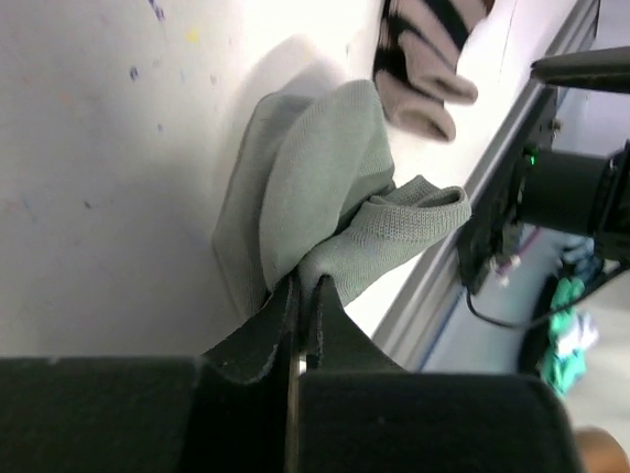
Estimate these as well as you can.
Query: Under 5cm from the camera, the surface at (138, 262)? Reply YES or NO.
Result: NO
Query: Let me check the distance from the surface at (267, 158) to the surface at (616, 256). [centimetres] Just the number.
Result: 28.2
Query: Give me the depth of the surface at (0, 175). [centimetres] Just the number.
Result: 8.3
